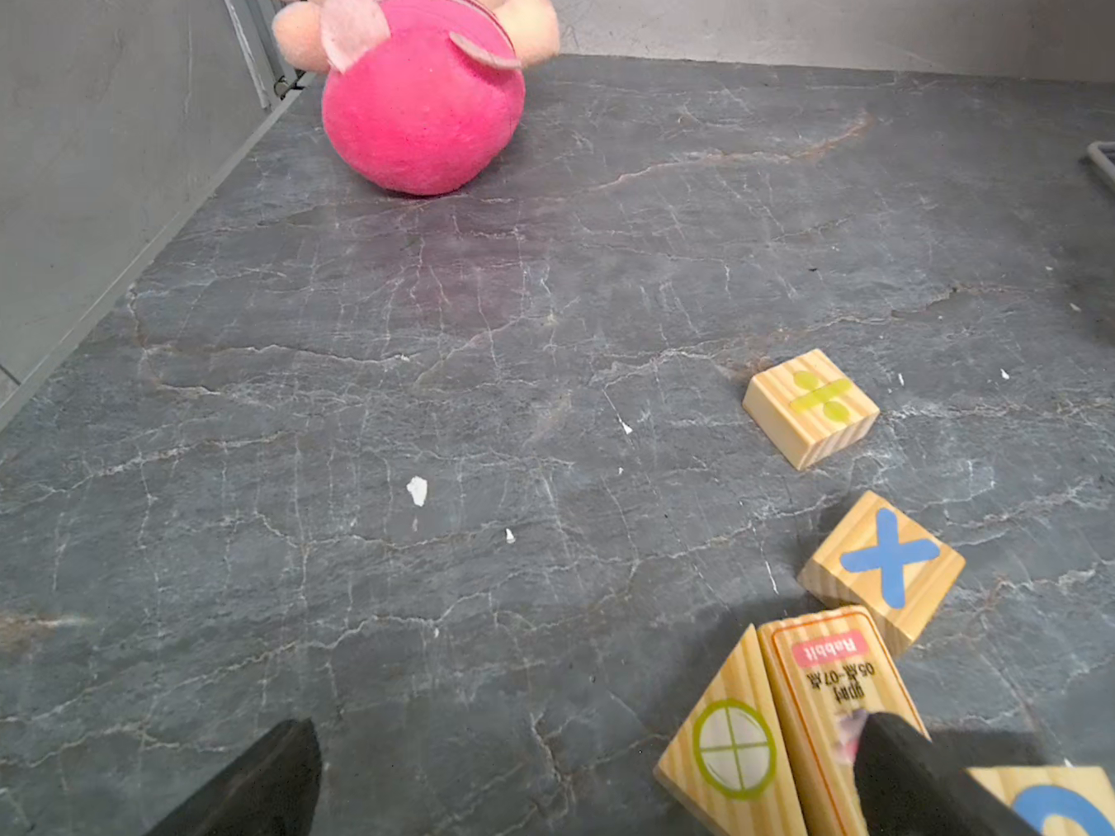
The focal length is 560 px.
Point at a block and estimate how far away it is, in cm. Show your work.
Pixel: (805, 403)
Opposite edges: (776, 366), (844, 447)
Size in pixels = √((844 - 776)² + (447 - 366)²) = 106 px
Actual size ≈ 3.3 cm
Distance from the camera = focal length × actual size / size in pixels = 560 × 3.3 / 106 = 17.4 cm
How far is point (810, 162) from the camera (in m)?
0.293
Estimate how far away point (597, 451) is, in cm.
18.5
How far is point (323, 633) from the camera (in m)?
0.150
